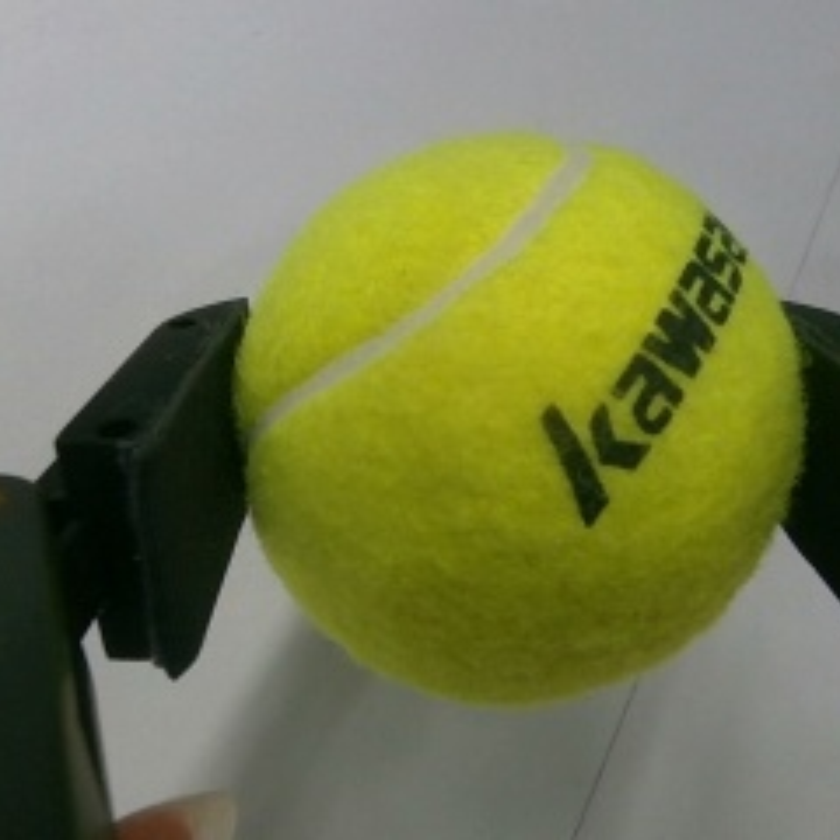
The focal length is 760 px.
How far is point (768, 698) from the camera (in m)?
0.15
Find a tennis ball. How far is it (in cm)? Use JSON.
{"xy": [519, 386], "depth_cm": 7.3}
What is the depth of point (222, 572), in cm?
9.5
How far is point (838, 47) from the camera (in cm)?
27.8
